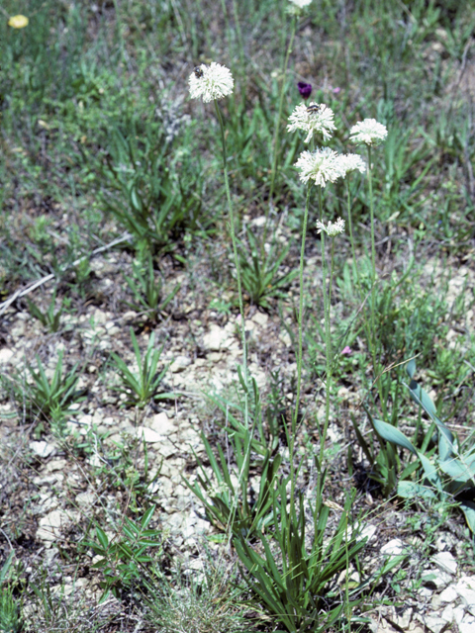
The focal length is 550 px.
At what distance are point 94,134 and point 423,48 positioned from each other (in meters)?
2.74

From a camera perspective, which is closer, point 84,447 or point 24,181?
point 84,447

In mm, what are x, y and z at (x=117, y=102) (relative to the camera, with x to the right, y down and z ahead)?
(-856, -1525, 3893)

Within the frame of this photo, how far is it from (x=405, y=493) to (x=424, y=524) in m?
0.15

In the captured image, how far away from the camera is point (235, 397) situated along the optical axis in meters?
2.64

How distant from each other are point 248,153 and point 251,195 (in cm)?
30

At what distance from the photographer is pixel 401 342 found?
8.60 ft

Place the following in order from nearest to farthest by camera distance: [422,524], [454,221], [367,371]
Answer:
1. [422,524]
2. [367,371]
3. [454,221]

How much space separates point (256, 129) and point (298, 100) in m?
0.38

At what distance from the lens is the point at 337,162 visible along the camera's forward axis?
4.93 ft

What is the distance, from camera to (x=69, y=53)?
4234 mm

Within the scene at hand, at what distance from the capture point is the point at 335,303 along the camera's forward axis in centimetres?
304

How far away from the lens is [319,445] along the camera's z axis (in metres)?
2.48

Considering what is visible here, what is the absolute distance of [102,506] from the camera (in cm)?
220

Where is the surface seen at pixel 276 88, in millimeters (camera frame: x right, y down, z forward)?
(283, -1652, 3961)

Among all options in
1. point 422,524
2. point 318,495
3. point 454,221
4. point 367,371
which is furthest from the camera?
point 454,221

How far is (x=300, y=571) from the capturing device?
1.90 meters

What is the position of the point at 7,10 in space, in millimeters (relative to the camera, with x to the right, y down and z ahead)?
(-1872, -2492, 4449)

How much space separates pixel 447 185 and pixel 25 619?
9.79 ft

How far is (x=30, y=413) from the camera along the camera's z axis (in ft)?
8.70

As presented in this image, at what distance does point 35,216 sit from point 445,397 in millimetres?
2722

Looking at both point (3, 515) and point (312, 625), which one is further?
point (3, 515)

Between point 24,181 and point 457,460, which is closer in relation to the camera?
point 457,460
